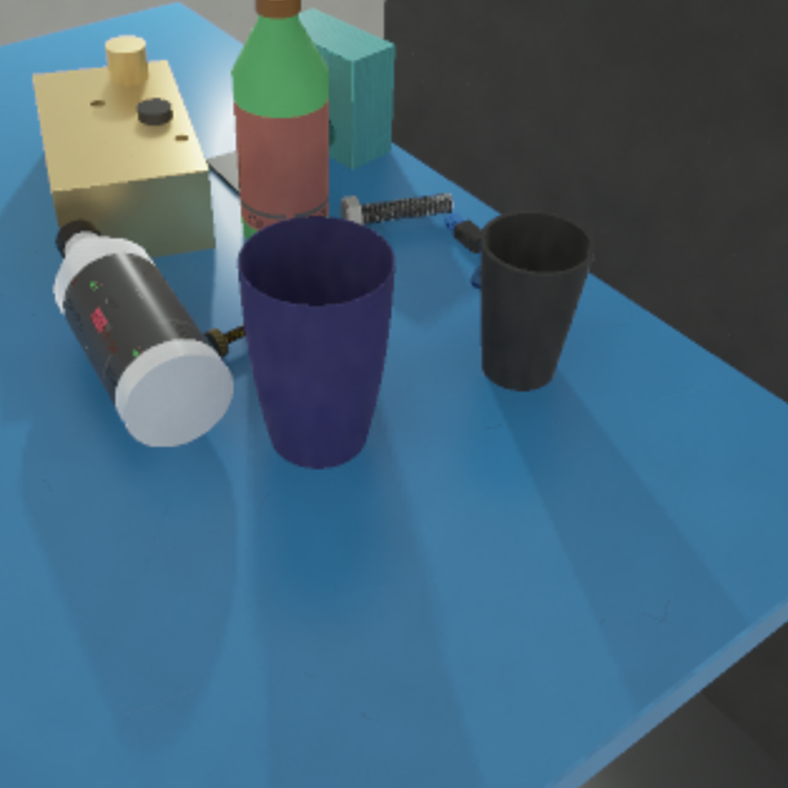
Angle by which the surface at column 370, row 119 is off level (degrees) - 90°
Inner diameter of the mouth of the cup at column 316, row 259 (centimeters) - 7.9 cm
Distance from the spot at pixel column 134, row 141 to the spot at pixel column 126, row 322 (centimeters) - 20.9 cm
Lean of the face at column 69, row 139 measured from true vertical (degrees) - 90°
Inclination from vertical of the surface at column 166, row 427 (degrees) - 0°
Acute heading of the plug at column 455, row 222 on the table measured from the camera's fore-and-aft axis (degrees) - 35°
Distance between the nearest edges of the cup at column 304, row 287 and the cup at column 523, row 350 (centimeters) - 6.8 cm
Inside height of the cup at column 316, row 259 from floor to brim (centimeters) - 12.0 cm
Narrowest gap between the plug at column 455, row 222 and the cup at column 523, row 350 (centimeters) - 10.1 cm
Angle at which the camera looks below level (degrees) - 42°
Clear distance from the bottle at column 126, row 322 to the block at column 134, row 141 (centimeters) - 1.0 cm
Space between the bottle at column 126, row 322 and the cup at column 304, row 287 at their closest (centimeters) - 1.5 cm
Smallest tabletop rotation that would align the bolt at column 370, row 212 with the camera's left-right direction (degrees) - 17°
